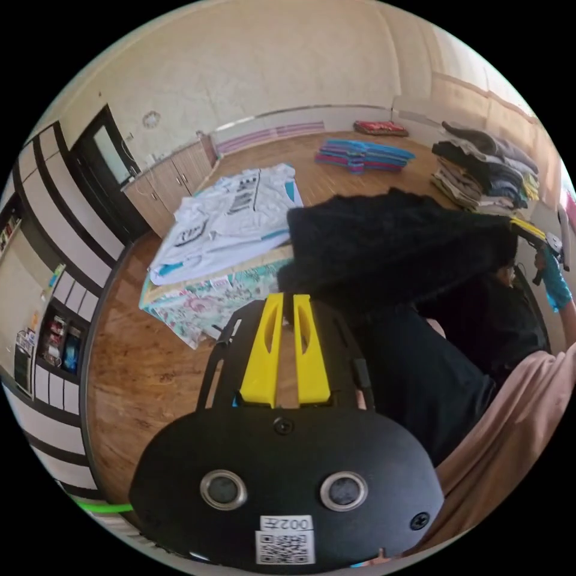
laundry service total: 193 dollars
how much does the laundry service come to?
193 dollars
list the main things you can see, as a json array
["white printed shirt", "black garment", "stacks of folded clothes", "gripper with yellow fingers", "cabinet", "door", "shelves", "qr code label"]
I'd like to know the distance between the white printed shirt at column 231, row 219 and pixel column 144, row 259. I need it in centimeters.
207.4 cm.
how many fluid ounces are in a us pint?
16 fluid ounces
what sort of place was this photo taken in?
it's a room in a home with a wooden floor and light walls.
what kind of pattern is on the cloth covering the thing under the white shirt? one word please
floral
